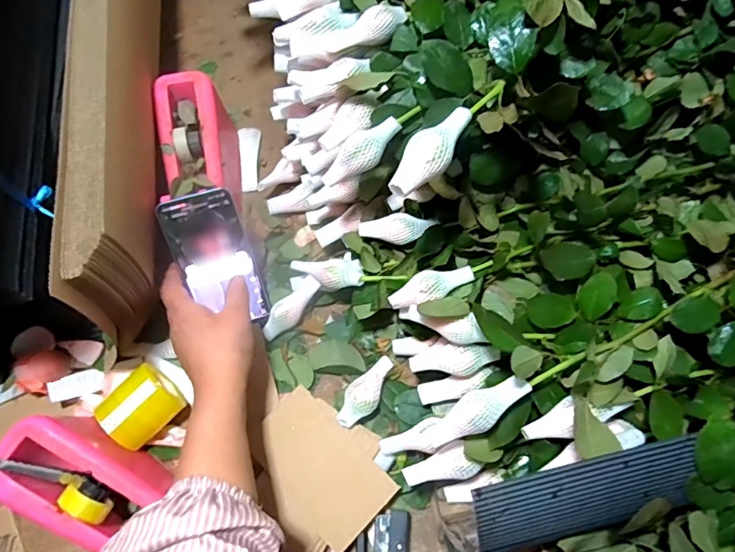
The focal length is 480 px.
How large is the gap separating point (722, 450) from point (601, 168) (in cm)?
29.9

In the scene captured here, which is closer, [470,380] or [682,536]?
[682,536]

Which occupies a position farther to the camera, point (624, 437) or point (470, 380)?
point (470, 380)

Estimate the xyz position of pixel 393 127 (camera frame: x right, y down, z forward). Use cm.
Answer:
(2.3, -13.1, 42.9)

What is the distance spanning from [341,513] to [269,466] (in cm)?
8.0

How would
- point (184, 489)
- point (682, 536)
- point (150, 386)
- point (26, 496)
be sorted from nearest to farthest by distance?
point (682, 536)
point (184, 489)
point (26, 496)
point (150, 386)

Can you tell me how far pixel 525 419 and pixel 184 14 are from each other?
0.741 m

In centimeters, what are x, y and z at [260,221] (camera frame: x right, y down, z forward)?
(-13.2, -6.7, 59.6)

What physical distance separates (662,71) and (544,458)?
1.321 feet

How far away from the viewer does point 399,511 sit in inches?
18.37

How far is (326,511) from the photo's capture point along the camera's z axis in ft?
1.469

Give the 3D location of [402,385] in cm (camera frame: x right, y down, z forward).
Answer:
(3.7, 11.5, 50.9)

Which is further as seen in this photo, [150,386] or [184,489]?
[150,386]

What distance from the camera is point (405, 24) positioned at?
449 mm

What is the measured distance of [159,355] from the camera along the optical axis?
521 mm

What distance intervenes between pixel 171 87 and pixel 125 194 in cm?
19.4

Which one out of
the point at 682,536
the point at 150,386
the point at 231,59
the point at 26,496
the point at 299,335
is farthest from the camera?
the point at 231,59

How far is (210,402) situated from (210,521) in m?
0.103

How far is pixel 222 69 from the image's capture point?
68.5cm

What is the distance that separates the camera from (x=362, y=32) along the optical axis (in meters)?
0.440

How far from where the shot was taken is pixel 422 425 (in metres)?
0.442

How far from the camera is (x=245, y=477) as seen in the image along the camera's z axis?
14.71 inches

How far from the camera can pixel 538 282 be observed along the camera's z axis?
47.3cm
